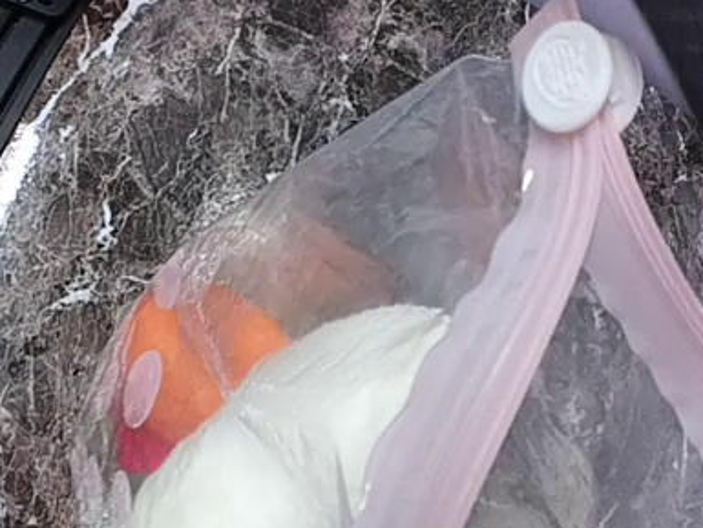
Query: camera to the spot at pixel (0,508) distance pls
In inches, please. Answer in a sentence.
Result: I'd say 11.8in.
Query: Based on this photo, what's the distance between the spot at pixel (682,154) and the spot at pixel (0,508), in inches? Tell me briefly.
Result: roughly 28.1in
Query: ok so the spot at pixel (404,53) and the spot at pixel (682,154), which one is further away from the camera in this shot
Answer in a sentence.
Result: The spot at pixel (682,154), it's more distant.
Query: What's the range from the camera to the spot at pixel (252,81), in inches? Answer in a sentence.
Result: It's about 17.2in away.
Query: Checking: how far is the spot at pixel (128,284) from my camera right now, in inches? Answer in a sentence.
Result: It's 14.4in away.
Query: What depth does the camera see the spot at pixel (31,83) at, in inches? Tell me briefly.
Result: 14.6in.
Query: How far does the camera sit from the spot at pixel (33,13), in inches? Answer in a sentence.
Result: That's 14.8in.
Query: Determine the distance from the spot at pixel (128,284) to the spot at pixel (252,81). In inches, please. Tell me briefly.
Result: Roughly 6.8in.
